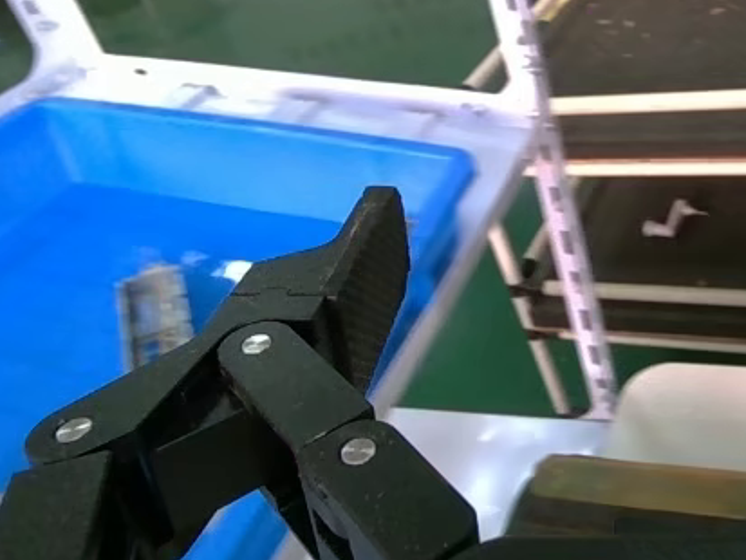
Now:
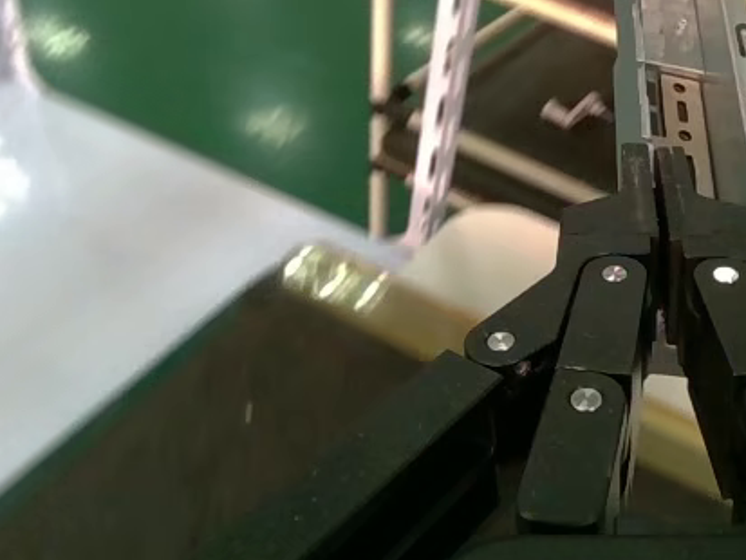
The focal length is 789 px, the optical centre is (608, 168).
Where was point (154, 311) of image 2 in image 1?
hidden
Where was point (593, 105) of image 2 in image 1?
[683, 209]
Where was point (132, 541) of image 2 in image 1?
out of view
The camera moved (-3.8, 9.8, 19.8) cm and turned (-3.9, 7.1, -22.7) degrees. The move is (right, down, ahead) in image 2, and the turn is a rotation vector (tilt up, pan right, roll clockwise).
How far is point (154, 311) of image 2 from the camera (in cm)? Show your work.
Same point in image 1: hidden, so can't triangulate
Estimated depth ~ 57.7 cm
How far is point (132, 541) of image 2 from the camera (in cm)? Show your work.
Same point in image 1: out of view, so can't triangulate
Estimated depth ~ 35.1 cm
